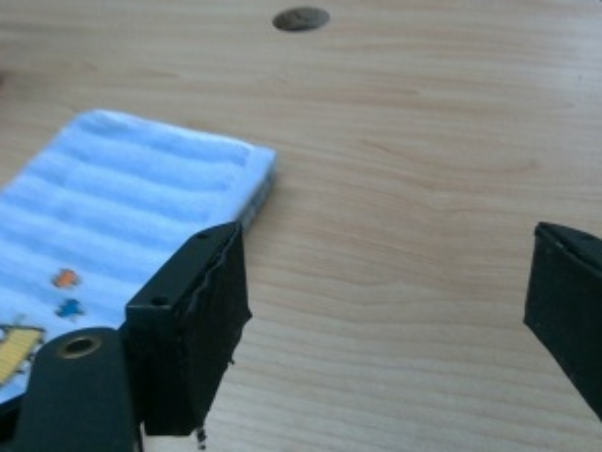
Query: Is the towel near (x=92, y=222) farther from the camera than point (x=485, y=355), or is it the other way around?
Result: The towel near (x=92, y=222).
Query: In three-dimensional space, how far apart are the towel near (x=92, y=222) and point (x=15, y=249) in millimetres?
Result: Around 33 mm.
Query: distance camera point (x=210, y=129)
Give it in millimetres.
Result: Around 285 mm.
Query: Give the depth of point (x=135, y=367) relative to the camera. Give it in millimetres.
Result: Around 70 mm.
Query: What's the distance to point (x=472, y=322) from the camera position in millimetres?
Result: Around 174 mm.
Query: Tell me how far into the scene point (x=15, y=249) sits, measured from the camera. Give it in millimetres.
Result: Around 210 mm.
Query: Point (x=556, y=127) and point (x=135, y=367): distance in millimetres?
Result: Around 262 mm.
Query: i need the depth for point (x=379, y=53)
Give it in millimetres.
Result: Around 325 mm.
